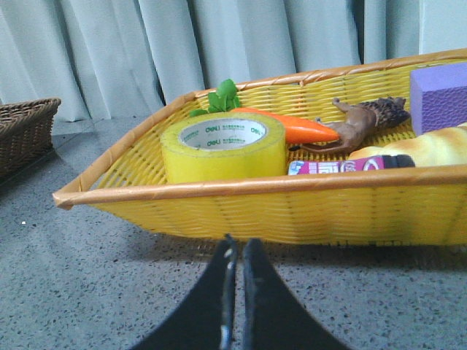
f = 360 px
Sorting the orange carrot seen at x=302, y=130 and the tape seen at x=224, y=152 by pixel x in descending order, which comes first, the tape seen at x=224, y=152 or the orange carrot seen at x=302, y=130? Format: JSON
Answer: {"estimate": "the orange carrot"}
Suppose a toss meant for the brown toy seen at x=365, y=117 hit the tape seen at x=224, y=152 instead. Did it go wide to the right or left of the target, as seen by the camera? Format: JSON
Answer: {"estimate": "left"}
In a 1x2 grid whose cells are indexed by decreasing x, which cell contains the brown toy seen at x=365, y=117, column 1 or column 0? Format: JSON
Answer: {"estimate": "column 0"}
